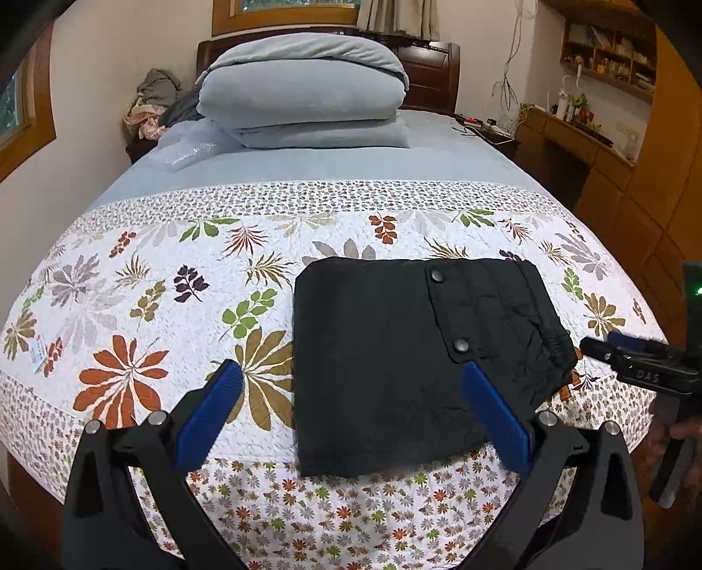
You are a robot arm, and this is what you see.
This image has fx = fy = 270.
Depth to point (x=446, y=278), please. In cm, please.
Roughly 29.9 centimetres.
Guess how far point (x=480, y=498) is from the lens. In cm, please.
Roughly 19.8 centimetres.
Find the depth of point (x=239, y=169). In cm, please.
Roughly 71.2 centimetres.
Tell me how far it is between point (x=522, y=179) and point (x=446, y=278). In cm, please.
Roughly 85.6 centimetres.
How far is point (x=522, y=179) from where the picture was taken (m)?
Roughly 0.822 metres.
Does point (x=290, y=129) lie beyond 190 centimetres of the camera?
Nope.
